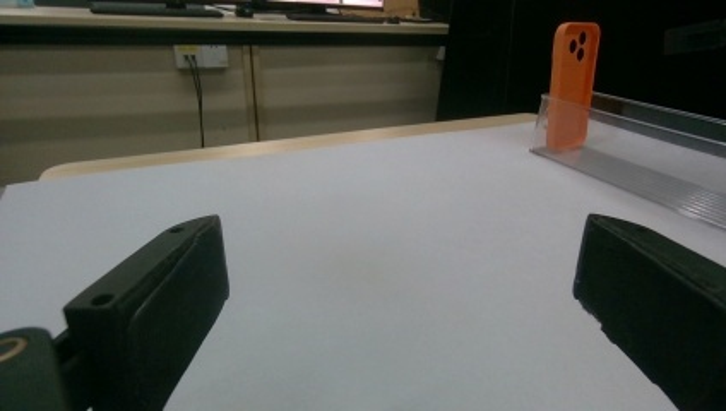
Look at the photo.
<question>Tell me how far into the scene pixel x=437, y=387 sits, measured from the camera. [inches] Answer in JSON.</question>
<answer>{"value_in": 7.2}</answer>
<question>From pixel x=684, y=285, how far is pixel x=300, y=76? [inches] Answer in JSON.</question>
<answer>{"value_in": 63.3}</answer>
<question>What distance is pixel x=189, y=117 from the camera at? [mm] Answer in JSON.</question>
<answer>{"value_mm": 1376}</answer>
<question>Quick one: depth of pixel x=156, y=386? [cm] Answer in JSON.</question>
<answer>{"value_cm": 6.4}</answer>
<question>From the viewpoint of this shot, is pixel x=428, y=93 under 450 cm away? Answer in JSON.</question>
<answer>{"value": true}</answer>
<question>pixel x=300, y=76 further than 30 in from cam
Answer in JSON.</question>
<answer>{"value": true}</answer>
